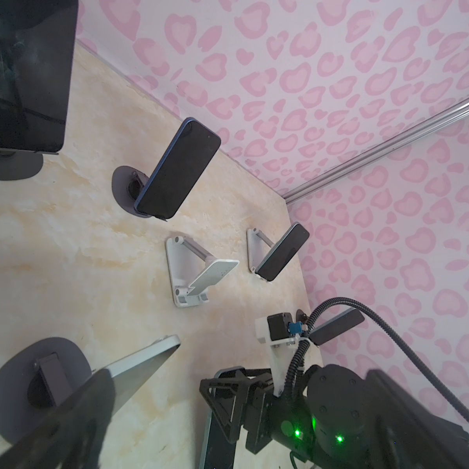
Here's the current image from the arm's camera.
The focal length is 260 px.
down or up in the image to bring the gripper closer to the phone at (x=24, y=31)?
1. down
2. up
2. up
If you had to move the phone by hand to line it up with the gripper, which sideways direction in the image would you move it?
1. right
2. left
1. right
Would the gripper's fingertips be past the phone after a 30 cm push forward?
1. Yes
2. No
1. Yes
